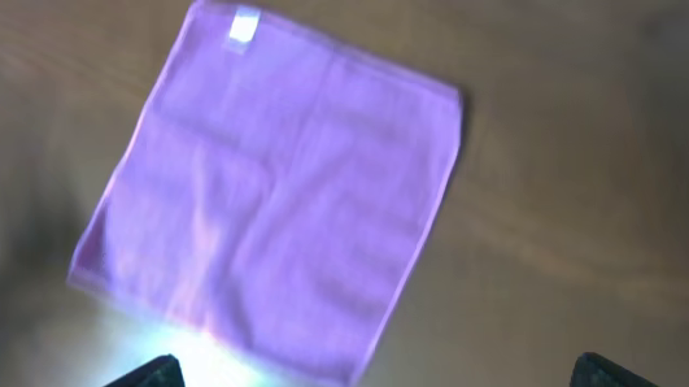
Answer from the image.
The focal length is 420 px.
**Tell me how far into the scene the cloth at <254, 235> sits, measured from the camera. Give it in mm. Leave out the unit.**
397

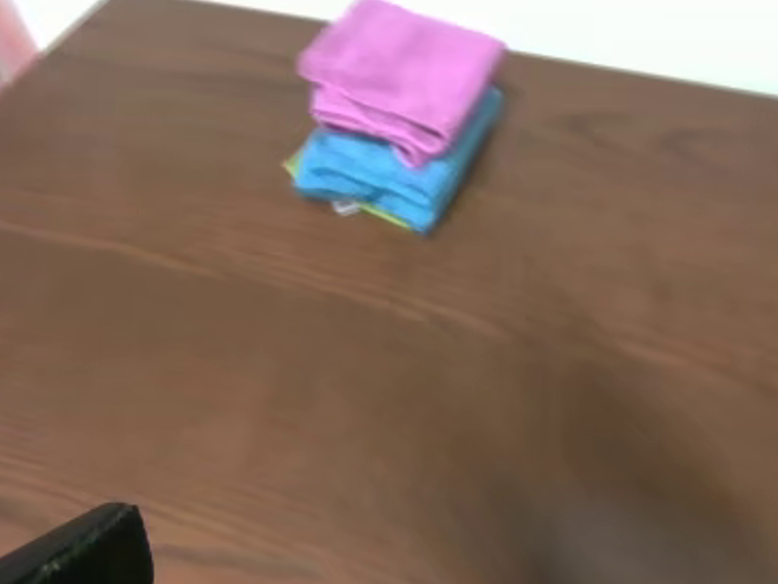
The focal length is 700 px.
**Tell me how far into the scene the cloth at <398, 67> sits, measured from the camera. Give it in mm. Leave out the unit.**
512

